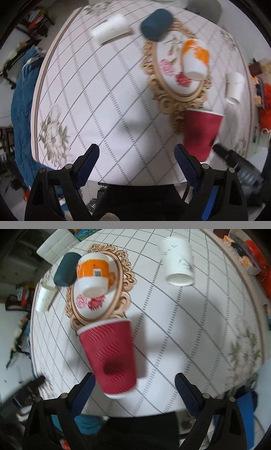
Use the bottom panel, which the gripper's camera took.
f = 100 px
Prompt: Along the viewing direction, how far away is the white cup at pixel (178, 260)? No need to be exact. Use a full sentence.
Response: The distance between the camera and the white cup at pixel (178, 260) comes out to 5 in.

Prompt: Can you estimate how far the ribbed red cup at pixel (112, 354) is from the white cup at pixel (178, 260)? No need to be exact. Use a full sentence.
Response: The estimated distance from the ribbed red cup at pixel (112, 354) to the white cup at pixel (178, 260) is 8 in.

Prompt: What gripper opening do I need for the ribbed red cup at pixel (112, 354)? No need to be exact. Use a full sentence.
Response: To fit around the ribbed red cup at pixel (112, 354), the fingers should spread 3 in.

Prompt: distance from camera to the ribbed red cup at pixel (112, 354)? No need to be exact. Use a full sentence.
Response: Looking through the camera, the ribbed red cup at pixel (112, 354) is about 6 in away.

